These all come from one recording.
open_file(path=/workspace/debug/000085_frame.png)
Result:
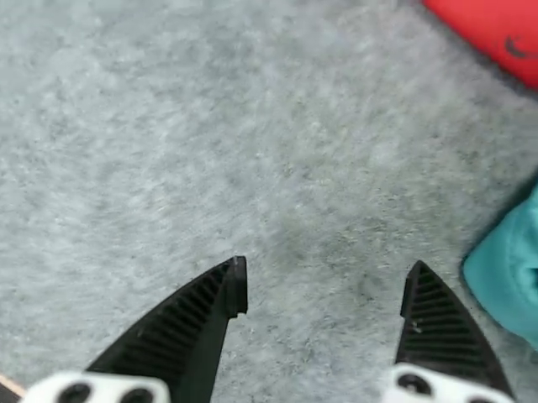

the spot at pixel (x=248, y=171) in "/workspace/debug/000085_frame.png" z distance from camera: 14.0 cm
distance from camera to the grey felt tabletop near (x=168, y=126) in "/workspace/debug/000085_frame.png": 13.5 cm
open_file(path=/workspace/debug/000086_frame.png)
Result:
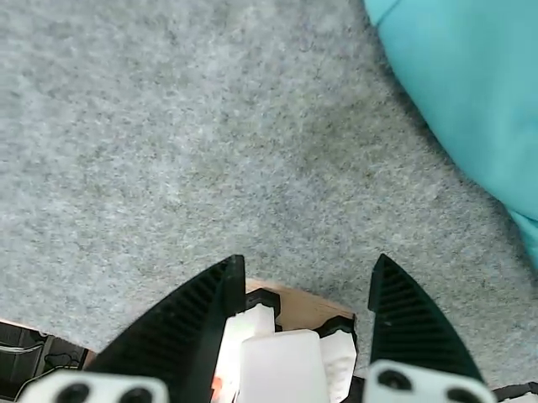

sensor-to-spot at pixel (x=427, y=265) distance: 20.3 cm
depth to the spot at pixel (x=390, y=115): 15.2 cm
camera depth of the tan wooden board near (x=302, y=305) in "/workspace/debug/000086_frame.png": 22.0 cm
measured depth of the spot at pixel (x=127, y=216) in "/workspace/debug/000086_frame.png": 17.6 cm
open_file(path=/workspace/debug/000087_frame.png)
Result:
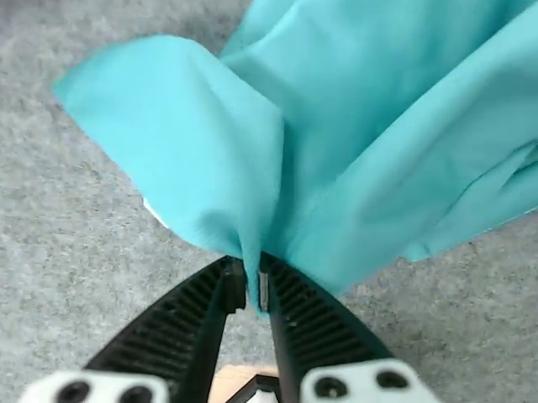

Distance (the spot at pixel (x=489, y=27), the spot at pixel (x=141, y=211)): 15.7 cm
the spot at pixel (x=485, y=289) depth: 18.8 cm
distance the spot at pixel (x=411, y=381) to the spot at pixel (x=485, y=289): 14.1 cm
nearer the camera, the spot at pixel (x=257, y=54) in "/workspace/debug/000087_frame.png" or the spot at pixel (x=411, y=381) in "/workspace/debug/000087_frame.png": the spot at pixel (x=411, y=381) in "/workspace/debug/000087_frame.png"
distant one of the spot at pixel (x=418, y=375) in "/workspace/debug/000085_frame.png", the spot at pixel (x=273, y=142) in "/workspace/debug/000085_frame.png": the spot at pixel (x=273, y=142) in "/workspace/debug/000085_frame.png"
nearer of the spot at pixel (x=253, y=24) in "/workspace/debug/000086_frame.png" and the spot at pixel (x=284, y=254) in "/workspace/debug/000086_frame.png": the spot at pixel (x=253, y=24) in "/workspace/debug/000086_frame.png"
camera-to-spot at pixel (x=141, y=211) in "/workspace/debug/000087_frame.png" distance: 17.6 cm
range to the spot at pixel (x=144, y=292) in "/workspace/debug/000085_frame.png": 15.8 cm
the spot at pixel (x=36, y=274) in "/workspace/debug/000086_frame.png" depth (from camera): 19.6 cm
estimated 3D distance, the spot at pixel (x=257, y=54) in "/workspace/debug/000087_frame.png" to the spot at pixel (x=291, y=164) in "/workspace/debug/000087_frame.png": 4.2 cm
